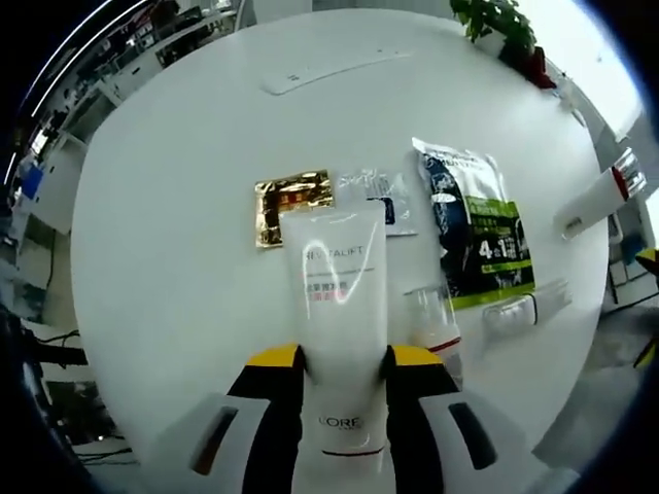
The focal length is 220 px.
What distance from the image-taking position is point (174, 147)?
208 mm

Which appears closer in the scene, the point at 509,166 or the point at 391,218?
the point at 391,218

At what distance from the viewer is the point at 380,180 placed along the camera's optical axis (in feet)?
0.59

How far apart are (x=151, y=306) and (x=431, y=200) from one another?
27.3 centimetres

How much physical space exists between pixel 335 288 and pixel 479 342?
5.49 inches

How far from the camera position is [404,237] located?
0.17 m

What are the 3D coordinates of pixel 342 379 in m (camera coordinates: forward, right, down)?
(0.097, 0.004, 0.068)

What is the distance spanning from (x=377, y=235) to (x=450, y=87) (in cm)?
34.5

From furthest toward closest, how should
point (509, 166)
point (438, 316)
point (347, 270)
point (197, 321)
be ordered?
point (509, 166) > point (197, 321) > point (438, 316) > point (347, 270)

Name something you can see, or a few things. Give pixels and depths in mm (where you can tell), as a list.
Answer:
- small clear-capped bottle (435, 314)
- round white table (165, 206): 180 mm

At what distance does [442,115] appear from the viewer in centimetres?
21.7

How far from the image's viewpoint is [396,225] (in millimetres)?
166

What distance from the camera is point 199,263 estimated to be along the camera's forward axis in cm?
16.0

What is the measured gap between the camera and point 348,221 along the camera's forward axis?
9.2 centimetres

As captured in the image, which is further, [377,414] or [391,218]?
[391,218]

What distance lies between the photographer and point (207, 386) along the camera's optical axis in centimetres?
12.8

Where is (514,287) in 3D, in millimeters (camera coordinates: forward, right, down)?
(147, 165, 37)

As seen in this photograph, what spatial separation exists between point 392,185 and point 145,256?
0.828ft
